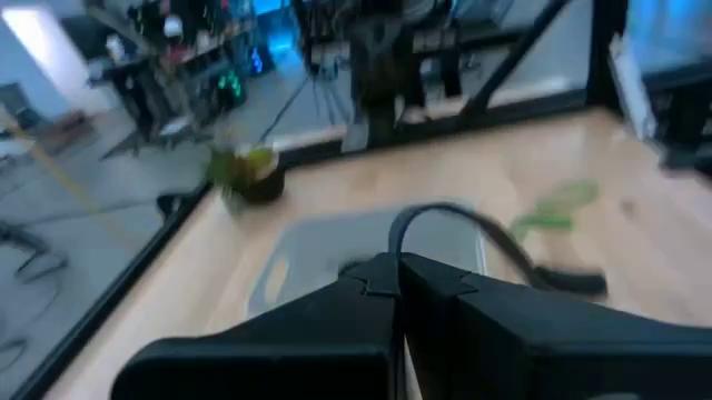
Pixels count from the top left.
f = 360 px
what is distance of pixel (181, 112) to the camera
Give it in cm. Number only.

390.0

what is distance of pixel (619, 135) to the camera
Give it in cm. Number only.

50.5

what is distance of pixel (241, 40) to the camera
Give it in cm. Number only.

409.0

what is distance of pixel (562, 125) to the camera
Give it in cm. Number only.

57.0

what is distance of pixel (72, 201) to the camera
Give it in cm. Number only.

322.2

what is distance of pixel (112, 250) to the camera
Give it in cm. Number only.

230.3

